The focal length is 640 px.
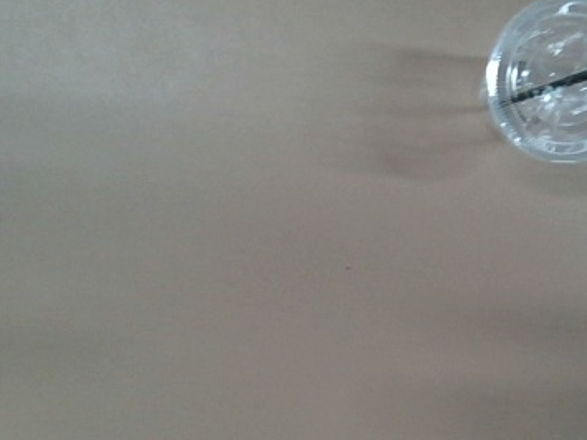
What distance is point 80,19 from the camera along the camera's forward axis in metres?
0.546

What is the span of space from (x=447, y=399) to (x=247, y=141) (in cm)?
28.1

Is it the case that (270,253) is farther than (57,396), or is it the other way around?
(57,396)

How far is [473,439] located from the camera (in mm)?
547

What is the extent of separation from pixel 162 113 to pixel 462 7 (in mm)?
256

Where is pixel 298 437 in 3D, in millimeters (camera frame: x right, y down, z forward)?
(5, 195, 565)

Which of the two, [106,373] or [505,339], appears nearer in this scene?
[505,339]

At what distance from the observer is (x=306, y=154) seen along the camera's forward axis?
1.757 ft

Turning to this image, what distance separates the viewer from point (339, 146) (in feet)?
1.744

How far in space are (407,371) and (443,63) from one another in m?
0.261

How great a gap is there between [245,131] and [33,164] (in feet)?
0.590

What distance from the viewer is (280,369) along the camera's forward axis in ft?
1.836

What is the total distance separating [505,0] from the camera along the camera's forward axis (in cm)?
50.5

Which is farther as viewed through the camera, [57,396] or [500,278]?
[57,396]

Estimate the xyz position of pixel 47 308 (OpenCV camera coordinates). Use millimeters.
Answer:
(-212, 78, 577)

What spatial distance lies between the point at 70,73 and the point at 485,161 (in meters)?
0.346

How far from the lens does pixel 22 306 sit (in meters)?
0.580

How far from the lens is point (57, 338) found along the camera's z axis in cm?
58.0

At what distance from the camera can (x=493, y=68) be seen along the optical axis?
0.376m

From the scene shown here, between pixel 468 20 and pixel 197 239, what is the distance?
28.5 cm

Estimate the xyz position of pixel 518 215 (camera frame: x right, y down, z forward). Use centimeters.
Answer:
(18.9, -0.4, 52.1)
